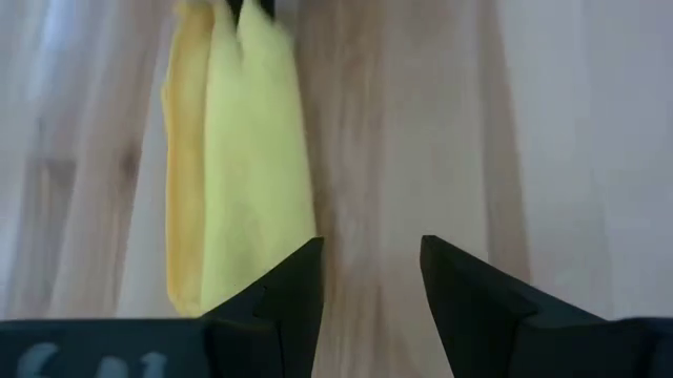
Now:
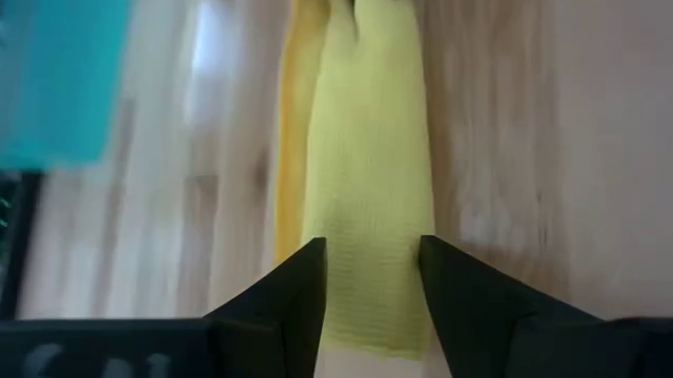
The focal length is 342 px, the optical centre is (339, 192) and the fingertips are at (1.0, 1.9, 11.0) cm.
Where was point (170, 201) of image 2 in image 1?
[11, 179]
